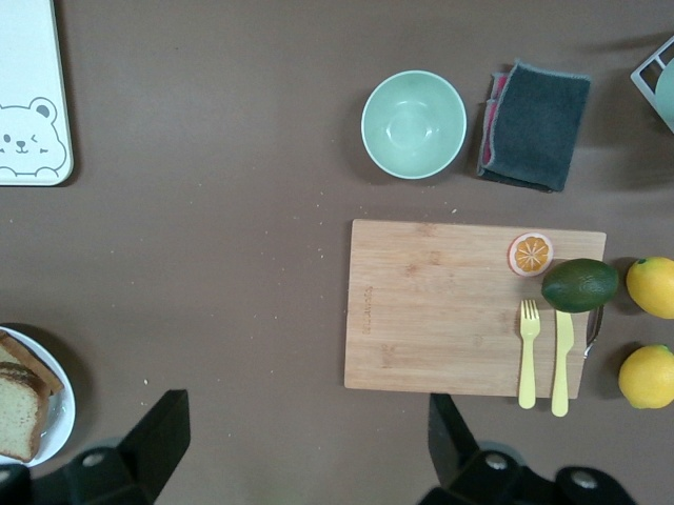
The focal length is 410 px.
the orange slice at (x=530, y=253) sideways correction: 25.9 centimeters right
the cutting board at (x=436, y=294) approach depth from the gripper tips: 37.3 centimeters
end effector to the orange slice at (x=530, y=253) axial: 35.9 centimeters
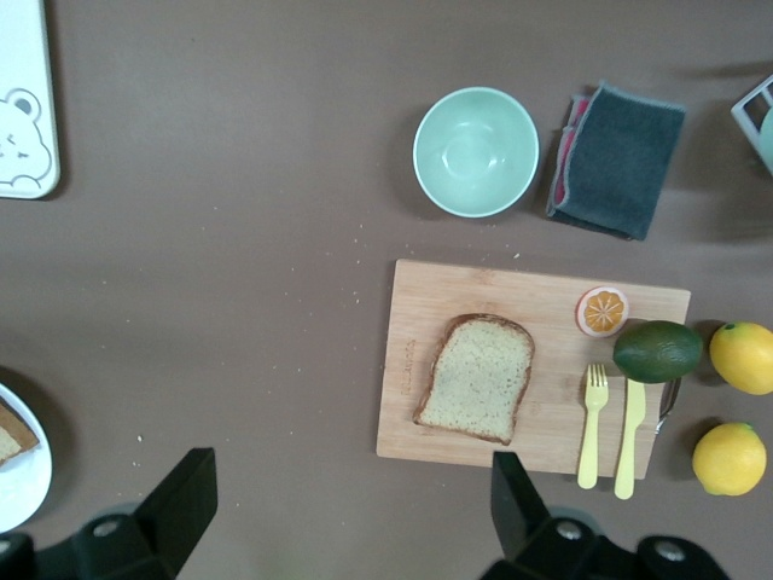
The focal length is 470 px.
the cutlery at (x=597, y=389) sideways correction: 24.9 centimeters right
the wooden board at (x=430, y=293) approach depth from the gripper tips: 35.5 centimeters
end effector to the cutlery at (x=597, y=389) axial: 35.1 centimeters
